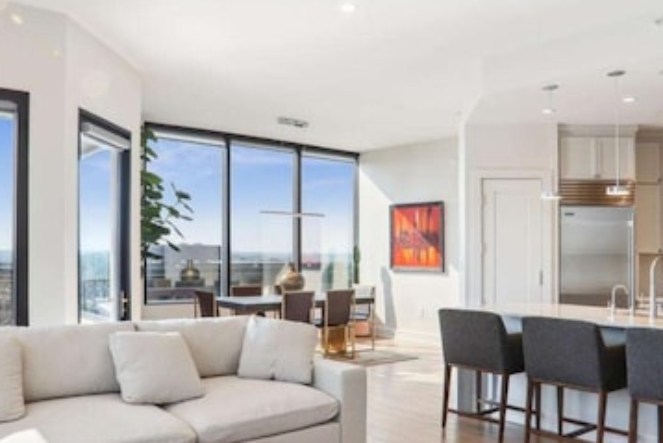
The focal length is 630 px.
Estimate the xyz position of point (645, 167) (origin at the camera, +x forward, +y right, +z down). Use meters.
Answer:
(7.13, 3.45, -0.58)

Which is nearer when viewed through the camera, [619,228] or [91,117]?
[91,117]

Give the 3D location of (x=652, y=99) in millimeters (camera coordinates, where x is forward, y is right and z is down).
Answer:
(5626, 2766, -1047)

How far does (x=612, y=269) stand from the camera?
676 centimetres

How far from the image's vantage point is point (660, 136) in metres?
7.13

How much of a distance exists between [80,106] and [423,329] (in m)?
5.93

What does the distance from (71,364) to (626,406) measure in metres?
3.52

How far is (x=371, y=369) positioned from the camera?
6933 mm

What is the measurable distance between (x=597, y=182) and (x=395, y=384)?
3.01 metres

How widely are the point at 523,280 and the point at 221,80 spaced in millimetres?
3681

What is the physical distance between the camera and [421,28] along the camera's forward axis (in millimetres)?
4708

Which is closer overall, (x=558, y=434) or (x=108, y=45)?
(x=558, y=434)

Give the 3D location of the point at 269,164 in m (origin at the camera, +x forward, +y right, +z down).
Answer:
(9.05, -0.91, -0.82)

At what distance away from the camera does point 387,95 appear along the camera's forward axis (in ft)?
21.8

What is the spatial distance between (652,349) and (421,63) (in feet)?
10.1

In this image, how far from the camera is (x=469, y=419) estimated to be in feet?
15.8

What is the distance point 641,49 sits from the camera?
4.44 metres

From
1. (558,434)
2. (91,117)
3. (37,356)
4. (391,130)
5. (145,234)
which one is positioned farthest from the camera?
(391,130)

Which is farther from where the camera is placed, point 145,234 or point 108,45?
point 145,234

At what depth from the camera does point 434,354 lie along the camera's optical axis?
786 centimetres

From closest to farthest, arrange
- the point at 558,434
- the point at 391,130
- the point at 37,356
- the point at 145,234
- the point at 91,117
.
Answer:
the point at 37,356 < the point at 558,434 < the point at 91,117 < the point at 145,234 < the point at 391,130

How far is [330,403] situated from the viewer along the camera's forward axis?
11.8 feet

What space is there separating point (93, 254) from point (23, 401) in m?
2.40
